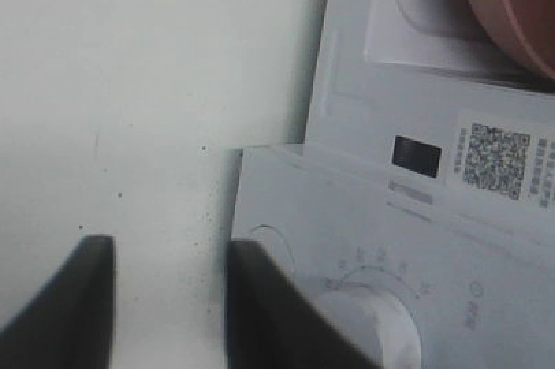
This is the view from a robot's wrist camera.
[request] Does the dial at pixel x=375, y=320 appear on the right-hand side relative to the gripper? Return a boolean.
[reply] true
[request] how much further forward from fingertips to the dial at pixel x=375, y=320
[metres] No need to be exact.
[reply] 0.08
